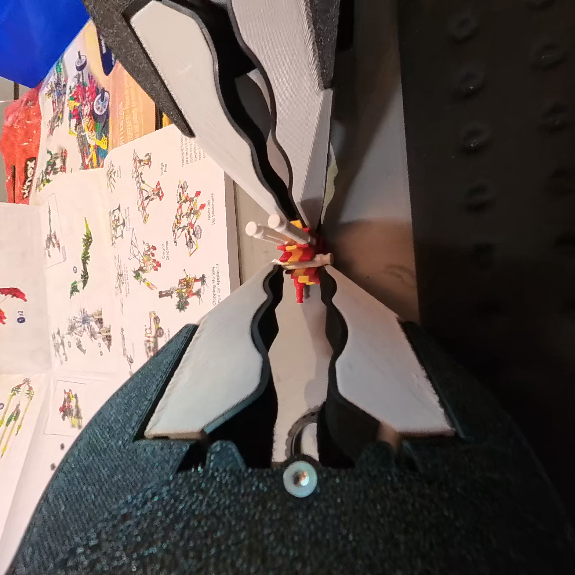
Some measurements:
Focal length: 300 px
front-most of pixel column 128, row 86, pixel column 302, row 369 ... pixel column 302, row 369
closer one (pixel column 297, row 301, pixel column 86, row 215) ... pixel column 297, row 301
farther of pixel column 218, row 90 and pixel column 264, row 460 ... pixel column 264, row 460
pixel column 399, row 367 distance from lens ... 7.5 cm
